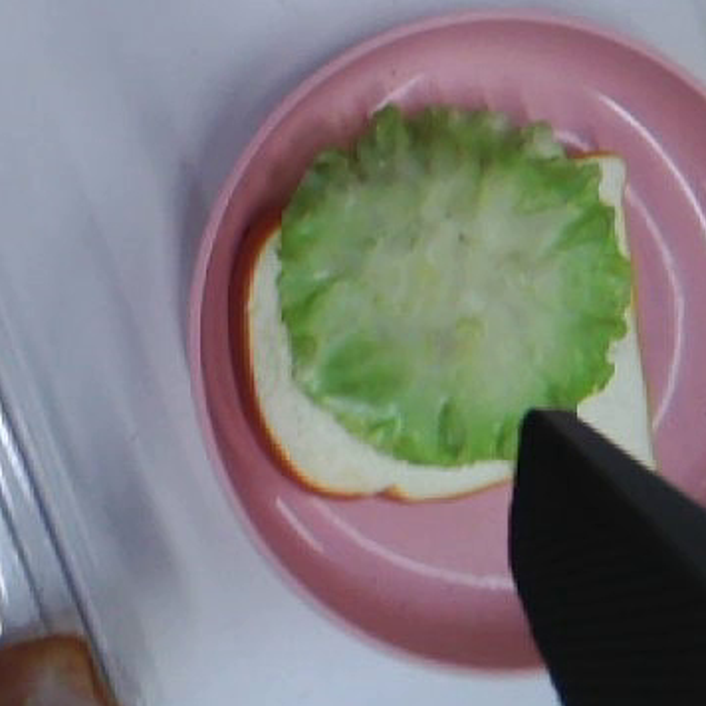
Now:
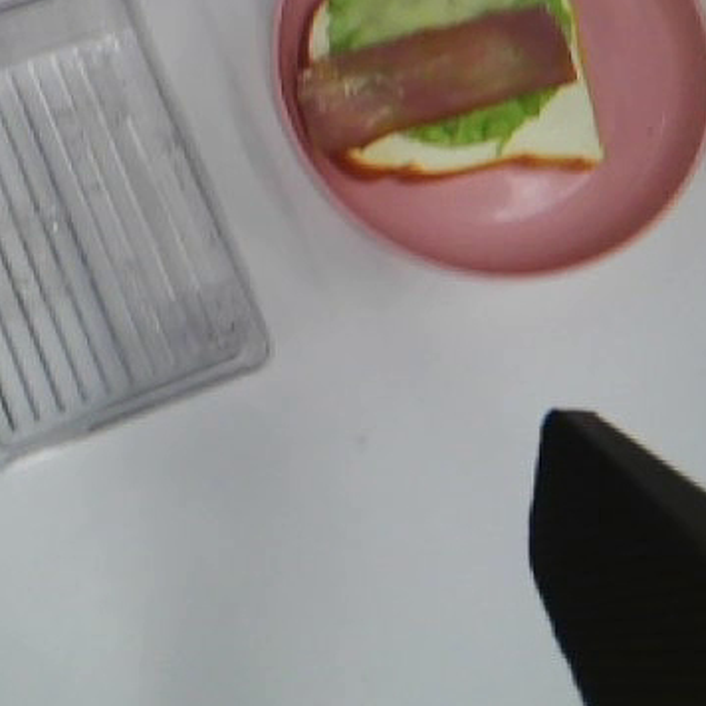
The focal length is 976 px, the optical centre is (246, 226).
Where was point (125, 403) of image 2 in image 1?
out of view
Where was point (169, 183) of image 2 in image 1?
[21, 499]
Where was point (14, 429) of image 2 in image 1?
out of view
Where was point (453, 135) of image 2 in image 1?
[455, 454]
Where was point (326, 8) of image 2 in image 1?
[276, 247]
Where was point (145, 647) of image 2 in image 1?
out of view
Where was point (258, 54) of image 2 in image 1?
[167, 287]
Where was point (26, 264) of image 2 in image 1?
out of view
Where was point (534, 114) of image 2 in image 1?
hidden
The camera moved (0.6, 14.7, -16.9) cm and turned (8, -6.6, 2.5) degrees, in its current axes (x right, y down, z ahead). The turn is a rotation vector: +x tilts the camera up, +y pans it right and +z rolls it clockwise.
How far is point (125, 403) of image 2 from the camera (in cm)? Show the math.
In image 1: out of view, so can't triangulate
Depth by eye ≈ 44.0 cm
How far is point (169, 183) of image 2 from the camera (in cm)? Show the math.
In image 1: (21, 499)
Lens distortion: small
Without the rotation = (21, 499) rotated by (-8, 6.6, -2.5) degrees = (144, 654)
Disparity in y = 654 - 183 = 471 px
Pixels from centre = 654 - 226 = 428 px
Depth = (focal length · move down - pixels from centre · move ahead) / disparity = (976 · 14.7 - 428 · (-16.9)) / 471 = (14347.2 - (-7233.2)) / 471 = 21580.4 / 471 = 45.8 cm
